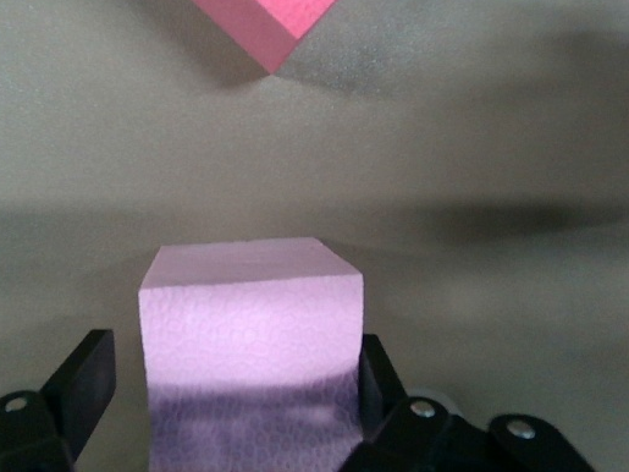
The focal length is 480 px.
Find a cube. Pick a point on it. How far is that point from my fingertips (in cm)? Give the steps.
Where the fingertips would meet: pixel (234, 363), depth: about 16.4 cm
Cube: pixel (253, 324), depth: about 12.5 cm
Ahead = object depth - fingertip depth = 12.5 - 16.4 = -3.9 cm
Right of the fingertips: about 0.8 cm
Down from the fingertips: about -2.5 cm
Straight-line distance = sqrt(ahead^2 + right^2 + down^2) = sqrt((-3.9)^2 + 0.8^2 + (-2.5)^2) = 4.7 cm
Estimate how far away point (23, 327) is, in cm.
17.9
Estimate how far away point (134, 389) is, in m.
0.18
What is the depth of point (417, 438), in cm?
9.7
